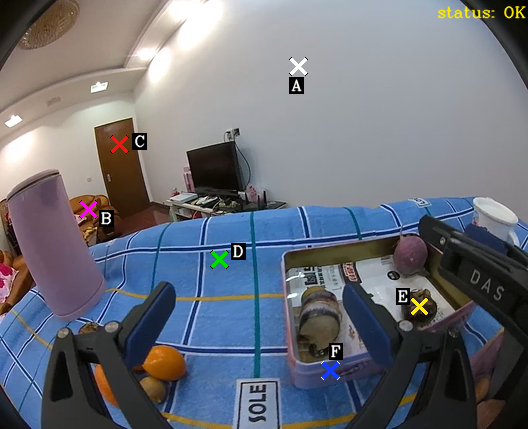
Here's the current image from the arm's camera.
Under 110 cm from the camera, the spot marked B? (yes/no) No
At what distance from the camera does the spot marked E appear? About 13.6 cm
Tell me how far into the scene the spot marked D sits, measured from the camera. About 28.4 cm
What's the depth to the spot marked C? About 321.5 cm
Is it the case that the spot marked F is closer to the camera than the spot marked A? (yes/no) Yes
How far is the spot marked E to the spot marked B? About 393.8 cm
